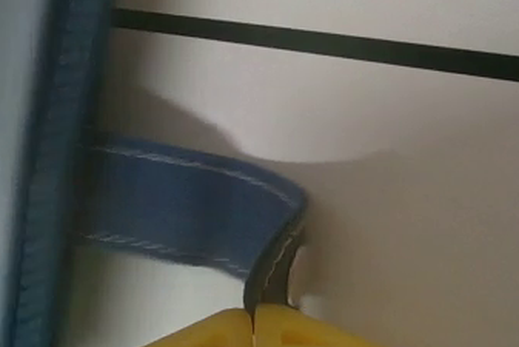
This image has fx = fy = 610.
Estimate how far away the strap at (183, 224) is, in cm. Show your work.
Real size ~ 2.3 cm
Edges: (168, 262), (212, 155)
Size in pixels = sqrt((212 - 168)**2 + (262 - 155)**2) = 116 px
Depth = focal length * real size / size in pixels = 610 * 2.3 / 116 = 12.1 cm
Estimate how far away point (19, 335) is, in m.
0.11
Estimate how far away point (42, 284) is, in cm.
10.9
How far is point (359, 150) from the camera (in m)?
0.10
